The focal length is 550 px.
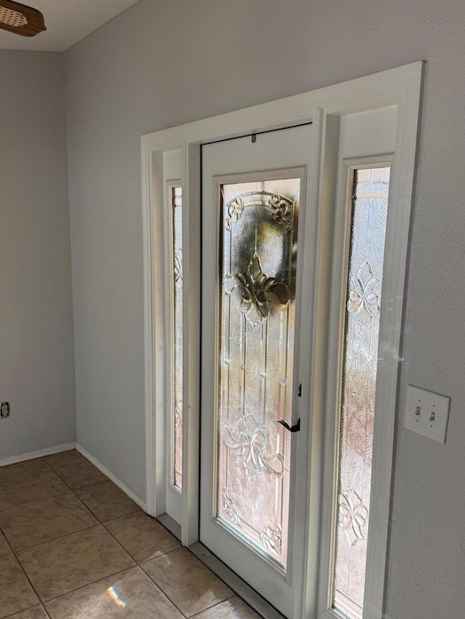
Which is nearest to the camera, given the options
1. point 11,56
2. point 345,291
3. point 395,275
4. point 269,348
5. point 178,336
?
point 395,275

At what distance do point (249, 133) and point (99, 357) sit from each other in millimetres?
1917

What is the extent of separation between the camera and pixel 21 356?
3662 millimetres

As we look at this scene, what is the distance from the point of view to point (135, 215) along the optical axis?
2928 mm

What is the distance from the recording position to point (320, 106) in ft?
5.74

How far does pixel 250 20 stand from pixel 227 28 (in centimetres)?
14

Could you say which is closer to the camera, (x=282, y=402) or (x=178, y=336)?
(x=282, y=402)

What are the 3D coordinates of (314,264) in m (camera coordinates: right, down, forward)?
(0.28, -0.15, 1.86)

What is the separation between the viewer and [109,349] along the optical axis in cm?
336

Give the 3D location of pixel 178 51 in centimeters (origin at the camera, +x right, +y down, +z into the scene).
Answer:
(-23, -113, 243)

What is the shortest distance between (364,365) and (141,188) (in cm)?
158

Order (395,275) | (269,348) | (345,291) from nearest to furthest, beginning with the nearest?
(395,275) < (345,291) < (269,348)

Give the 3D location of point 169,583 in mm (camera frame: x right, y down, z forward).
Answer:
(-287, 1243, 2468)

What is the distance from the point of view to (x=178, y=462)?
2.94m

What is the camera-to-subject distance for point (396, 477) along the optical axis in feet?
5.34

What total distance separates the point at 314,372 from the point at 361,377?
0.17 metres

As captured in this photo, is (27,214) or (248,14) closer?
(248,14)

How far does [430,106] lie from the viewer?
1444 millimetres

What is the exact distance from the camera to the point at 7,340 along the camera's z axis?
3593 mm

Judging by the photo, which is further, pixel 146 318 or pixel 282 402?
pixel 146 318

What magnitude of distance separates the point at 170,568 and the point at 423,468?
60.3 inches

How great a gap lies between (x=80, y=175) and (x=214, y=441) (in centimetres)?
194

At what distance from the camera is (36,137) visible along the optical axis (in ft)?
11.6
